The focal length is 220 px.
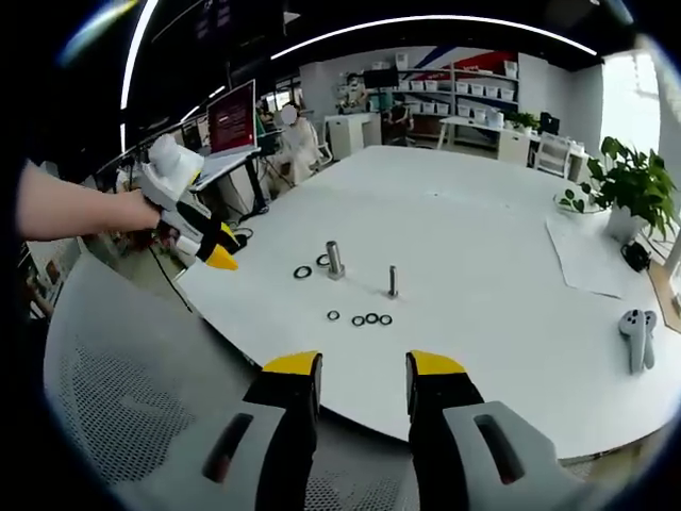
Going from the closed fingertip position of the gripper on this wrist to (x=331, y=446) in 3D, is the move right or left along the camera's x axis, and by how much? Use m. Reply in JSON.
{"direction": "left", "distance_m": 0.037}

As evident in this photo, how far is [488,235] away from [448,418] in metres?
0.480

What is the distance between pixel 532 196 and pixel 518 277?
45.9 centimetres

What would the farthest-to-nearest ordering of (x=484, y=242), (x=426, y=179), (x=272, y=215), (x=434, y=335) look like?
(x=426, y=179) → (x=272, y=215) → (x=484, y=242) → (x=434, y=335)

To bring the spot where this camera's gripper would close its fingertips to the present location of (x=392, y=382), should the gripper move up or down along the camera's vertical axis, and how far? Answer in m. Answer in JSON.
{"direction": "down", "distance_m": 0.101}

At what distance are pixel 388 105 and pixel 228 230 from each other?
439.3cm

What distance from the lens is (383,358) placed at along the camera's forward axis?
269 mm

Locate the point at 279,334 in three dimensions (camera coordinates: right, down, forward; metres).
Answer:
(-0.115, 0.122, 0.313)

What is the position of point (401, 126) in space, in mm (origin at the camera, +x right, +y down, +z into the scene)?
(950, -2597, 3903)

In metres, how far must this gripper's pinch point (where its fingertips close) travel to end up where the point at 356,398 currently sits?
0.155

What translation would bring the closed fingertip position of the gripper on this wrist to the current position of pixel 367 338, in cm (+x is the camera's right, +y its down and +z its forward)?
(0.7, 6.0, 16.8)

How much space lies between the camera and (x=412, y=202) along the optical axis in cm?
58.1

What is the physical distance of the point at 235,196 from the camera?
80.80 inches

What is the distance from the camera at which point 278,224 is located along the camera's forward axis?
0.580m

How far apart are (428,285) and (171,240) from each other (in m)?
0.392

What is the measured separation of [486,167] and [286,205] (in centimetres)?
82.1

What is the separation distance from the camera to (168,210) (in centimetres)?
20.1

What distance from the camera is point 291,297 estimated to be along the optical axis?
0.371 m

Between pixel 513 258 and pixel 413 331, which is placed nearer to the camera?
pixel 413 331

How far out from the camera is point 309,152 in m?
2.260

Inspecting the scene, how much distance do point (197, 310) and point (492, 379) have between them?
52.3 cm

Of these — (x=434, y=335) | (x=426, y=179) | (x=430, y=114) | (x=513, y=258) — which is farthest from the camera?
(x=430, y=114)

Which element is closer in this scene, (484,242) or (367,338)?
(367,338)

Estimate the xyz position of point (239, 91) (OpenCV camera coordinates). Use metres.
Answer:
(-0.398, -0.570, 0.543)

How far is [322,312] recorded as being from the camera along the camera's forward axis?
0.339 metres

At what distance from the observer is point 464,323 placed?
0.288 meters

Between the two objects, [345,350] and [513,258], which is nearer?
[345,350]
